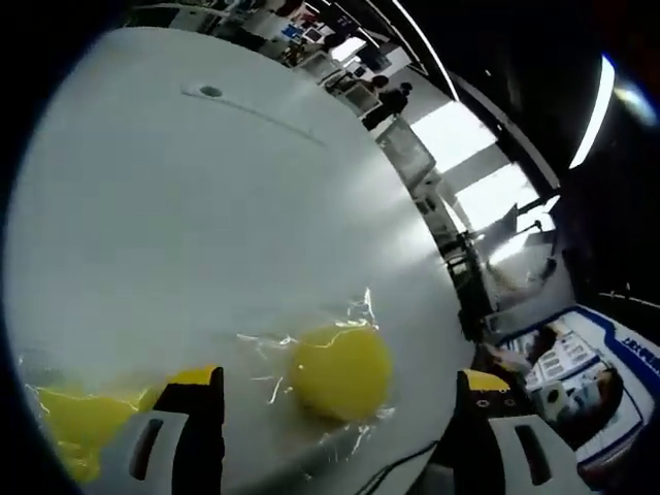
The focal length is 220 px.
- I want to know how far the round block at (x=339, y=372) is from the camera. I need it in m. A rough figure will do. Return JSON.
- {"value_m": 0.13}
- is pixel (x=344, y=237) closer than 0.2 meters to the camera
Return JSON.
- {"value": false}
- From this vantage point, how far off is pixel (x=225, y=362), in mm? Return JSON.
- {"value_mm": 113}
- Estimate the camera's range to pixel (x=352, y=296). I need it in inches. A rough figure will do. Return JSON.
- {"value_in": 9}
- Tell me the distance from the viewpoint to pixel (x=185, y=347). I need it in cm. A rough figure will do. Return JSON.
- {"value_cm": 10}
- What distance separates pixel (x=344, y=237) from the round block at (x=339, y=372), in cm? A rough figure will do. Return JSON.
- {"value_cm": 17}
